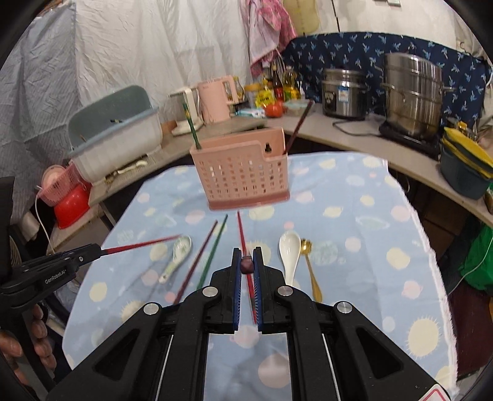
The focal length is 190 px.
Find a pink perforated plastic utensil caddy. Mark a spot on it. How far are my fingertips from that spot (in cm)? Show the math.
Where the fingertips would meet: at (249, 260), depth ≈ 12.9 cm
Pink perforated plastic utensil caddy: at (242, 170), depth ≈ 37.3 cm
Forward = object depth - fingertip depth = 37.3 - 12.9 = 24.4 cm
Right of the fingertips ≈ -1.2 cm
Down from the fingertips ≈ -10.9 cm
Straight-line distance = √(forward² + right² + down²) = √(24.4² + (-1.2)² + (-10.9)²) = 26.8 cm
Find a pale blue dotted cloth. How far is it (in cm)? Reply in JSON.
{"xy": [372, 256], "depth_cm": 26.1}
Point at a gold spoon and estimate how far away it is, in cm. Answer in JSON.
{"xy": [305, 242], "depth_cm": 31.2}
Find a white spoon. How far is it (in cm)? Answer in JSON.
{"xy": [182, 247], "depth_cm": 36.1}
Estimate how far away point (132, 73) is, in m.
0.631
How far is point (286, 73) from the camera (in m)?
0.911
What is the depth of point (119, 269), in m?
0.334
